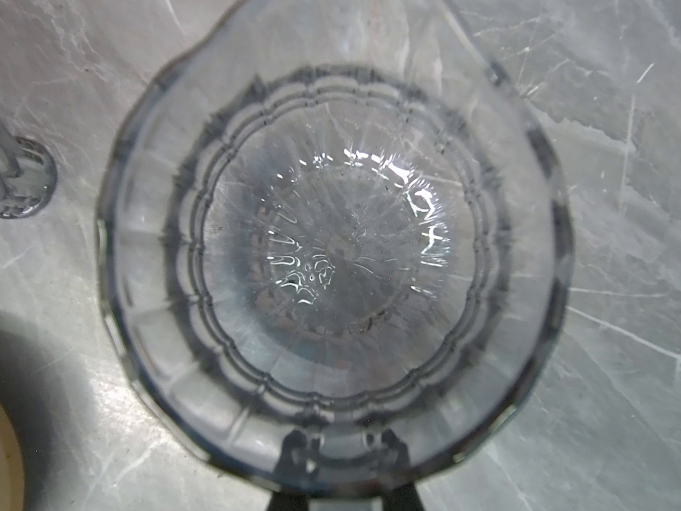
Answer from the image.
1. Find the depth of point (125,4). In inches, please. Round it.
about 6 in
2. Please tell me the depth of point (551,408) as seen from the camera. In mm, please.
about 152 mm
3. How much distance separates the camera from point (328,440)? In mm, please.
about 82 mm
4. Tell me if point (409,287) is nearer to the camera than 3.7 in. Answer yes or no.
no
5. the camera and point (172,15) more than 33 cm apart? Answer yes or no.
no
